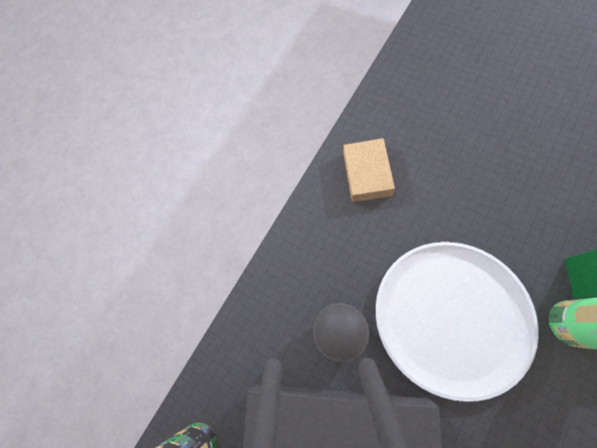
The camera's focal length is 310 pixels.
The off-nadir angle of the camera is 20 deg.
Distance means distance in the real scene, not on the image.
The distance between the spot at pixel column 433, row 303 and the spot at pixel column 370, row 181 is 18.2 centimeters.
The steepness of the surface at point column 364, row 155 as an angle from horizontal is 0 deg.
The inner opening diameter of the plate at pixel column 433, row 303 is 18.0 centimeters.
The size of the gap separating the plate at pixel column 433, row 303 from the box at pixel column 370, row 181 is 8.5 centimeters.
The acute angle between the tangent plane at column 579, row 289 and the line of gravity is 0 deg.
